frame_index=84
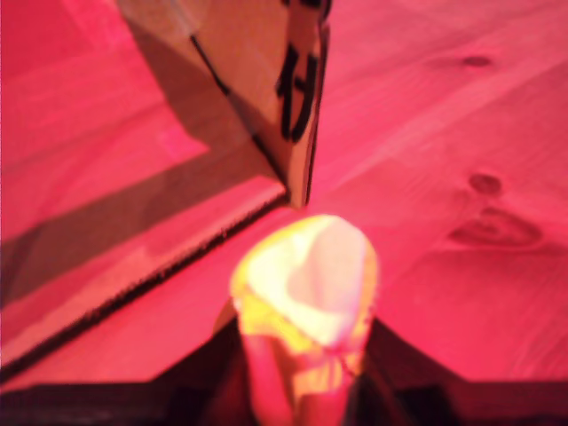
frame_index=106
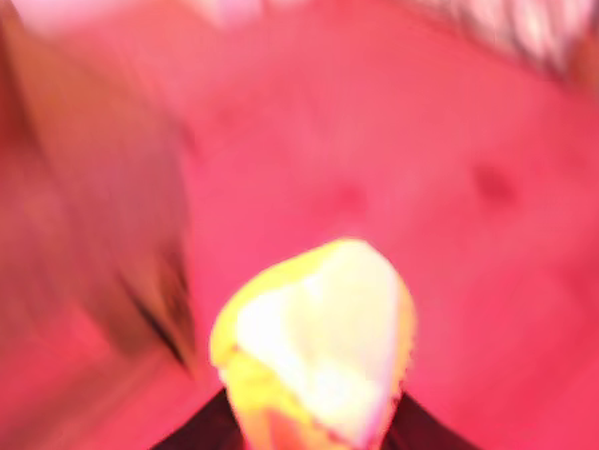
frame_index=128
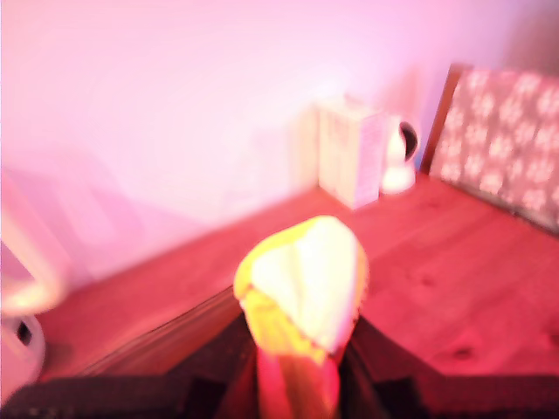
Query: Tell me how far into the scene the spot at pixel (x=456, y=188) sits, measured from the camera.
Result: Approximately 57.2 cm.
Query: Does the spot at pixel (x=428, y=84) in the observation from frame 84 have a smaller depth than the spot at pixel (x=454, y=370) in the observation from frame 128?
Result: Yes.
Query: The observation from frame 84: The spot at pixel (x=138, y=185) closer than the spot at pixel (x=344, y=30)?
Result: Yes.
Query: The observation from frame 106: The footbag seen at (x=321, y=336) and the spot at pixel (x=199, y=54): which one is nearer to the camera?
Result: The footbag seen at (x=321, y=336).
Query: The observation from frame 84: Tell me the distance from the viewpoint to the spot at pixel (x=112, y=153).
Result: Approximately 17.3 cm.
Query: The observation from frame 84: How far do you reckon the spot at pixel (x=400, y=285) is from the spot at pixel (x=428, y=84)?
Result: Approximately 13.4 cm.
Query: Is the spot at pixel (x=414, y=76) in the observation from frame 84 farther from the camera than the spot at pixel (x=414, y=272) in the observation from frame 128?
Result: No.
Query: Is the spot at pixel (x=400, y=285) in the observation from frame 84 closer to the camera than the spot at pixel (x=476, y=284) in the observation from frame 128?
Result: Yes.
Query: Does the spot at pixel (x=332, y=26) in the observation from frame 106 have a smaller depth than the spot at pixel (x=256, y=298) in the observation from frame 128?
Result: No.
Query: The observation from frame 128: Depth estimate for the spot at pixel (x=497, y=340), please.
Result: Approximately 38.7 cm.
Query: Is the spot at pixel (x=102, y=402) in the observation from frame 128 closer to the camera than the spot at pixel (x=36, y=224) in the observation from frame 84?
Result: Yes.
